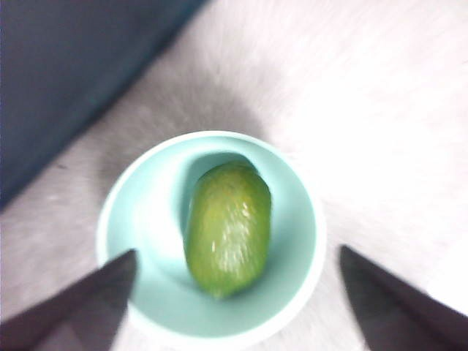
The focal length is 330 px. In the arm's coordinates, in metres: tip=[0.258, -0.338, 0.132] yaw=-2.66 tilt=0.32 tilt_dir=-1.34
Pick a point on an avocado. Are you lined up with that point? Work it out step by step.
Avocado: pixel (229, 211)
Going straight down, the gripper lands at: (232, 223)
Gap right in the image: about -0.001 m
Gap up in the image: about 0.007 m
Image right, in the arm's axes = (cos(yaw), sin(yaw)) = (cos(-2.66), sin(-2.66)) = (-0.886, -0.463)
Image up, in the arm's axes = (-sin(yaw), cos(yaw)) = (0.463, -0.886)
Move = gap right * image right + gap up * image up = -0.001 * (-0.886, -0.463) + 0.007 * (0.463, -0.886) = (0.004, -0.006) m
New position = tip + move = (0.258, -0.338) + (0.004, -0.006) = (0.262, -0.344) m
Length of the move = sqrt(0.004^2 + (-0.006)^2) = 0.007 m
Lined up (within 0.02 m)? 0.007 < 0.02, so yes
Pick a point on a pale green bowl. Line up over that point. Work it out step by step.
Pale green bowl: pixel (143, 215)
Going straight down, the gripper lands at: (232, 223)
Gap right in the image: about -0.059 m
Gap up in the image: about -0.002 m
Image right, in the arm's axes = (cos(yaw), sin(yaw)) = (cos(-2.66), sin(-2.66)) = (-0.886, -0.463)
Image up, in the arm's axes = (-sin(yaw), cos(yaw)) = (0.463, -0.886)
Move = gap right * image right + gap up * image up = -0.059 * (-0.886, -0.463) + (-0.002) * (0.463, -0.886) = (0.051, 0.029) m
New position = tip + move = (0.258, -0.338) + (0.051, 0.029) = (0.309, -0.309) m
Length of the move = sqrt(0.051^2 + 0.029^2) = 0.059 m
Lined up before moving (within 0.02 m)? 0.059 >= 0.02, so no
